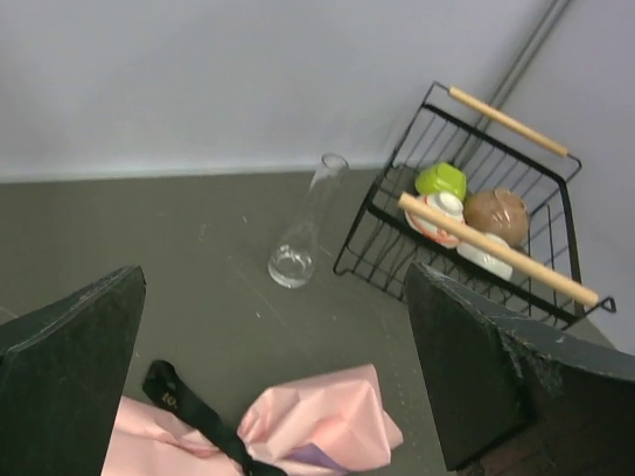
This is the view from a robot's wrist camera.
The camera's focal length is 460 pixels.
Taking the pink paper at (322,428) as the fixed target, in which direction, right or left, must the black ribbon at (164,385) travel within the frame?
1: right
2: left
1
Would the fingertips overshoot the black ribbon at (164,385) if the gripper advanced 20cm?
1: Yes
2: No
1
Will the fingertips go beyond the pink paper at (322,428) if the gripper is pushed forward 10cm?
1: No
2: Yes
2
